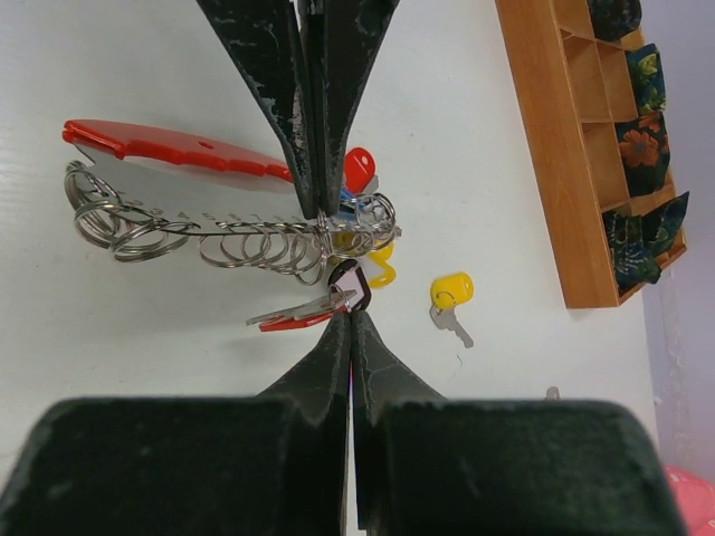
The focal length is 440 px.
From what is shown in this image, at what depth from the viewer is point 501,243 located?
14.57 inches

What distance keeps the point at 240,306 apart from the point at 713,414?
0.61 metres

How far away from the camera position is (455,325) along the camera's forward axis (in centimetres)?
31.7

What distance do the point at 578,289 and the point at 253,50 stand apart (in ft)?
1.33

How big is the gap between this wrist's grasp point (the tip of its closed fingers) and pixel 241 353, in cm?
8.8

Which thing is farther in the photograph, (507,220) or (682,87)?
(682,87)

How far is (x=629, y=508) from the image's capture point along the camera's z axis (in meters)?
0.03

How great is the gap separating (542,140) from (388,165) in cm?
19.9

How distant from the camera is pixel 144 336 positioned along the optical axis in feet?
0.61

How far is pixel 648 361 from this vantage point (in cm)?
55.6

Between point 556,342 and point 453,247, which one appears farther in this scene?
point 556,342

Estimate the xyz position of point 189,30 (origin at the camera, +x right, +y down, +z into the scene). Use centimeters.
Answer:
(-8.3, -11.8, 21.4)

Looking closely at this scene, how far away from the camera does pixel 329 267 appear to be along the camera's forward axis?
0.824ft

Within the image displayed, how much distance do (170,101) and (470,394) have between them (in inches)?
10.64

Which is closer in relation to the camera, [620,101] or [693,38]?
[620,101]

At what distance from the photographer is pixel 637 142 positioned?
0.43 m

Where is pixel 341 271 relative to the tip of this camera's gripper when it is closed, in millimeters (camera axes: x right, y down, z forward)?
(-7, -15, 94)

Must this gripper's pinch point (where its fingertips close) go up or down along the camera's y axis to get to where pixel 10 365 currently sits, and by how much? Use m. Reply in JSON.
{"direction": "down", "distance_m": 0.018}

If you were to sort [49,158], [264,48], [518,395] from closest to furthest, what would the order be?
[264,48] → [49,158] → [518,395]

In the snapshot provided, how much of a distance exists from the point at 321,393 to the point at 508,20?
0.44 meters

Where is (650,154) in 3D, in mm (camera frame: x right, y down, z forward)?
(290, -113, 426)

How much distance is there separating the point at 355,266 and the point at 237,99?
4.29 inches

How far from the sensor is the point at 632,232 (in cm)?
40.5

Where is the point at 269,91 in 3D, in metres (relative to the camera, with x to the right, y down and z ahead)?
(-0.021, -0.043, 0.104)

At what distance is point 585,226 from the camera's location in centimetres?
39.7

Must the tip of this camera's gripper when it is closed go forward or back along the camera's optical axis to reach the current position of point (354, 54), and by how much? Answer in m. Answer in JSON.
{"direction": "back", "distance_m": 0.049}

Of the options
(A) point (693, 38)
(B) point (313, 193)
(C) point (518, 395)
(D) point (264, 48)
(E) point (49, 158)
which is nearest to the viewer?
(D) point (264, 48)
